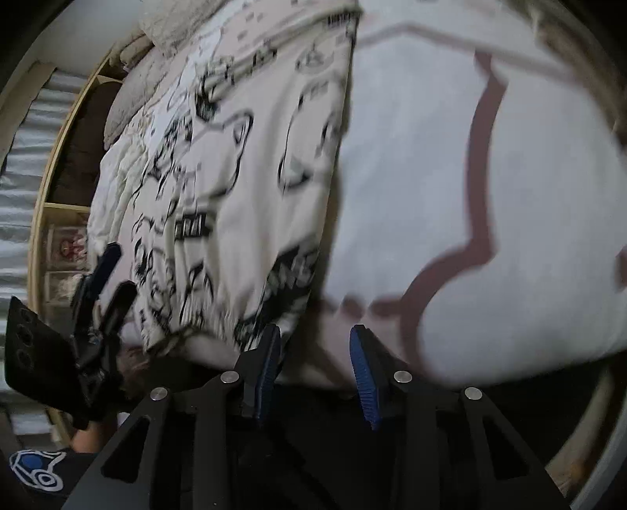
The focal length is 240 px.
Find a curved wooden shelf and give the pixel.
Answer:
(51,188)

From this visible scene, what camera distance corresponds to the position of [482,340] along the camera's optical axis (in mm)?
86

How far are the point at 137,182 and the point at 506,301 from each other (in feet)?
2.002

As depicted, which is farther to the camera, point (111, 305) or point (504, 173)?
point (111, 305)

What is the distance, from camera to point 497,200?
3.29 inches

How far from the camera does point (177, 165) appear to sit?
0.275 metres

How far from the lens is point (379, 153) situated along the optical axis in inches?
4.70

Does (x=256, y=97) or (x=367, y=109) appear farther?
(x=256, y=97)

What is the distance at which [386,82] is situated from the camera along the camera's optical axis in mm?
117

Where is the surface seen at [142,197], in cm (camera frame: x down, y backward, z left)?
(-13.9, -36.0, 33.1)

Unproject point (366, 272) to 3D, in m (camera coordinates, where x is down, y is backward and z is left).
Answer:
(0.001, -0.119, -0.026)

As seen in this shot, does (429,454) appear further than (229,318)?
No

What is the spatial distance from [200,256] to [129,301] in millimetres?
83

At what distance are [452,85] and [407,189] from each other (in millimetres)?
78

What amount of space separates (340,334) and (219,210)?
148 millimetres

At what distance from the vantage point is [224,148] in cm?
20.7

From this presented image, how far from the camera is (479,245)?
0.089 m

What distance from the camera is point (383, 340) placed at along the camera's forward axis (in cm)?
11.3
